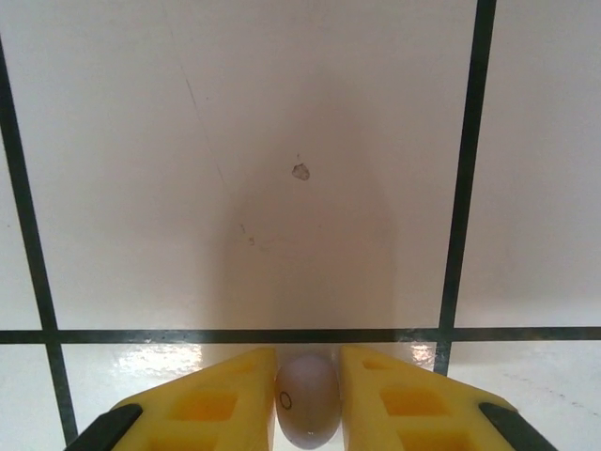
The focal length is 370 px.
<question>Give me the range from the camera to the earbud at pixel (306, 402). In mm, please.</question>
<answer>I'd estimate 86 mm.</answer>
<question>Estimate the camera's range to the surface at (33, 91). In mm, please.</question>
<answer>It's roughly 77 mm from the lens.</answer>
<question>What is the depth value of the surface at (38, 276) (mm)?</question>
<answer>The depth is 88 mm.</answer>
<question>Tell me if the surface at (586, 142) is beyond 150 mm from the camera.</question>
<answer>Nope.</answer>
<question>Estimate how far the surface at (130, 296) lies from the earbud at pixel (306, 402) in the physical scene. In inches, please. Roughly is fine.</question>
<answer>I'd say 2 in.</answer>
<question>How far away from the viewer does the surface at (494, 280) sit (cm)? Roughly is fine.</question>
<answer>Roughly 9 cm from the viewpoint.</answer>
